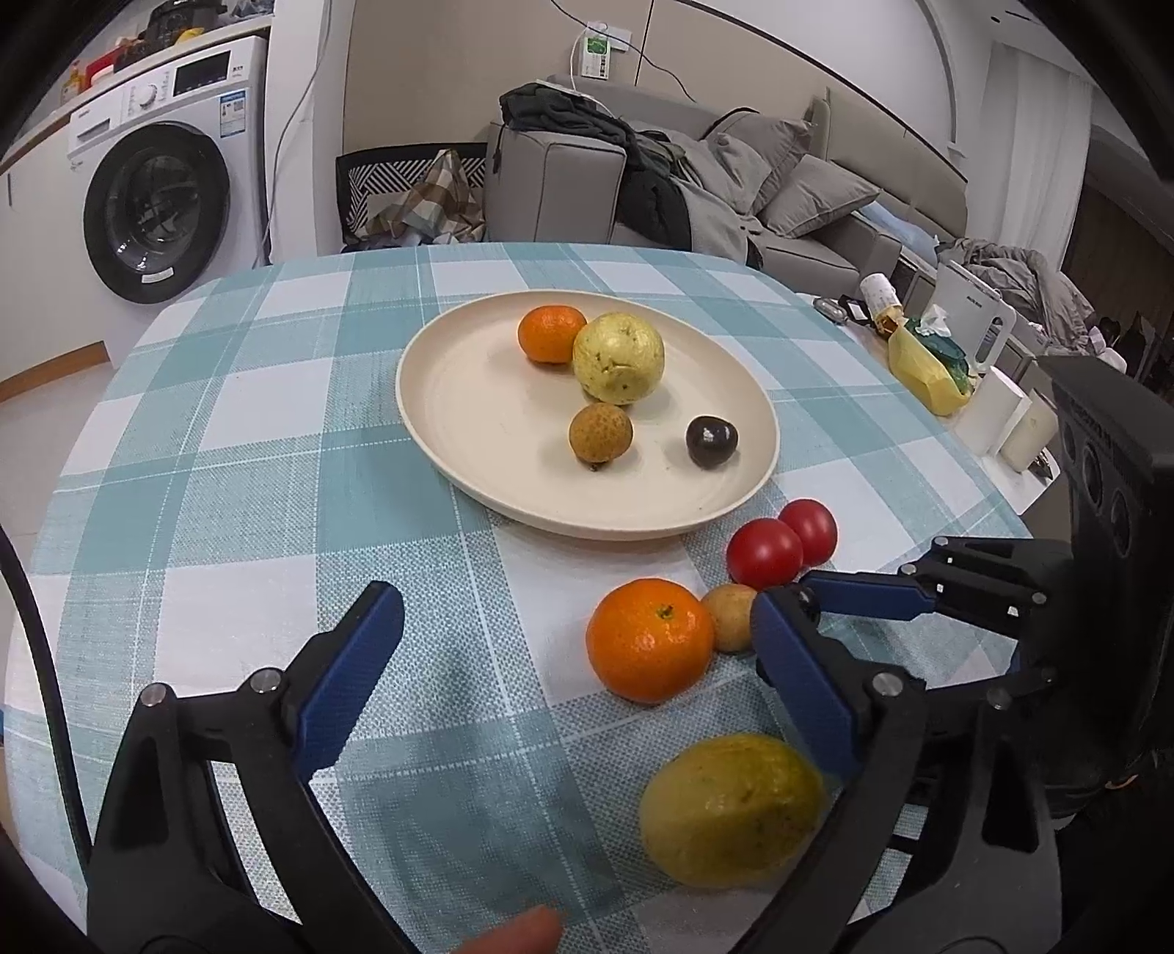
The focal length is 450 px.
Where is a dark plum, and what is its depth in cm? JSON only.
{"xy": [710, 440], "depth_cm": 21.0}
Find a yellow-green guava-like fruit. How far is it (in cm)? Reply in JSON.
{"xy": [619, 358], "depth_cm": 21.0}
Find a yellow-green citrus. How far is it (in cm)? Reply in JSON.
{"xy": [731, 811], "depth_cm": 7.6}
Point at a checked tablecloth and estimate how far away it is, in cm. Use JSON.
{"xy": [241, 514], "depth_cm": 15.9}
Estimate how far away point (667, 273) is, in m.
0.436
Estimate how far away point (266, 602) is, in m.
0.135
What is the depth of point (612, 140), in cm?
81.7
